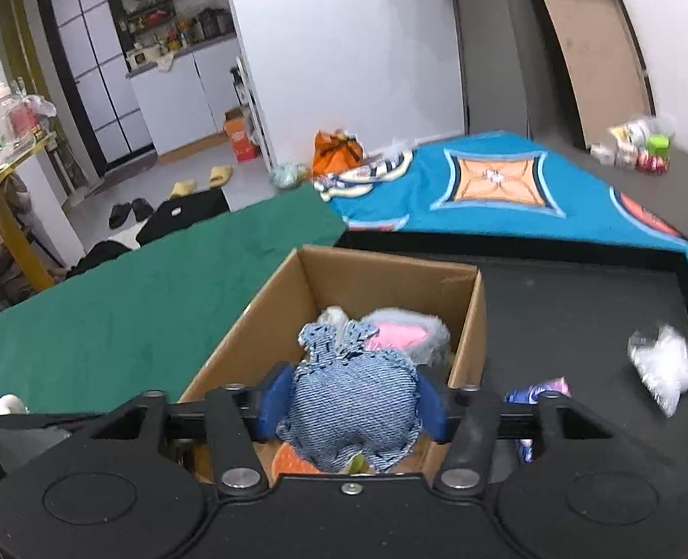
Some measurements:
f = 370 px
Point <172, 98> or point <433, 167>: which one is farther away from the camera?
point <172, 98>
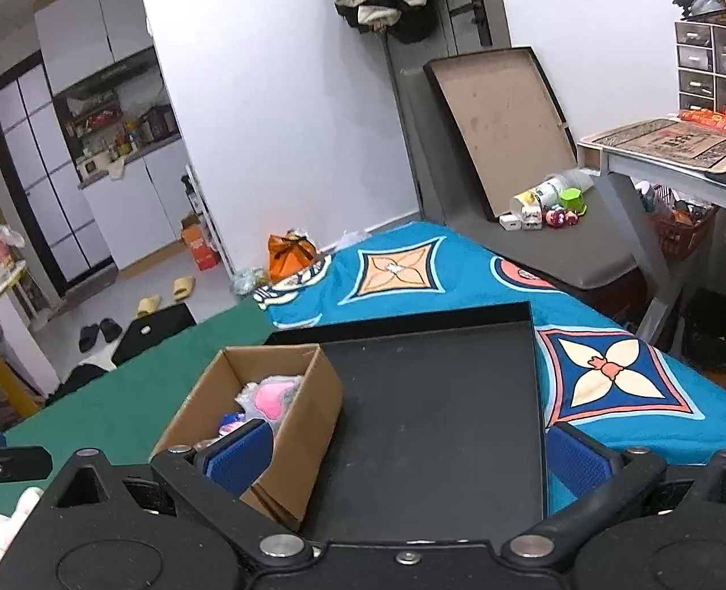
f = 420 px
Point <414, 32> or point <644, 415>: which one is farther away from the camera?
point <414, 32>
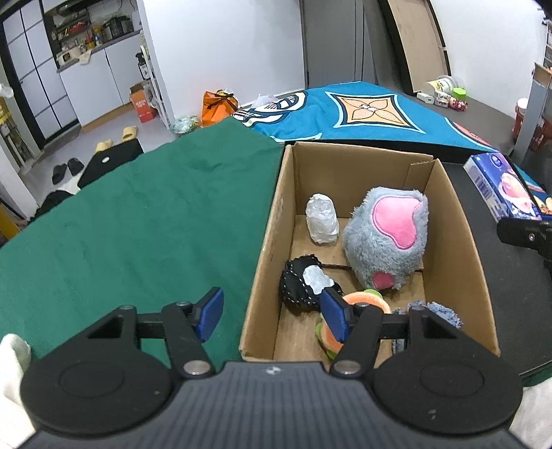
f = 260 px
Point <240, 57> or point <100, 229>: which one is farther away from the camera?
point <240, 57>
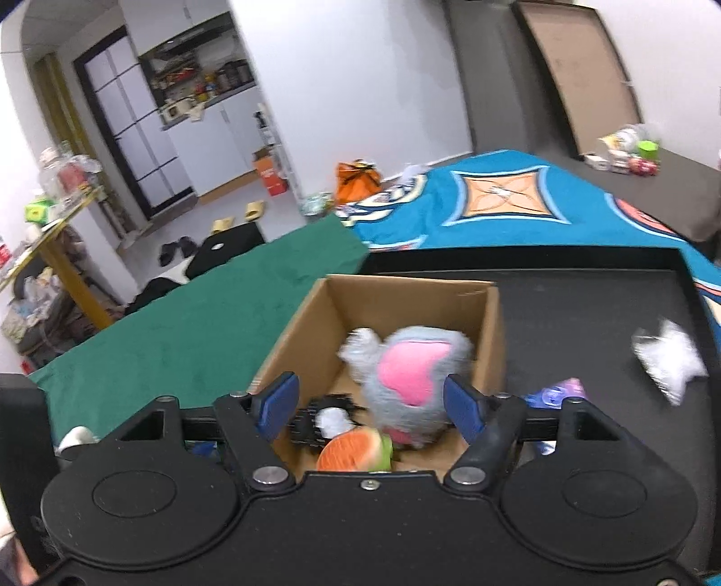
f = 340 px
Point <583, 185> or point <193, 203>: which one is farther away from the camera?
point <193, 203>
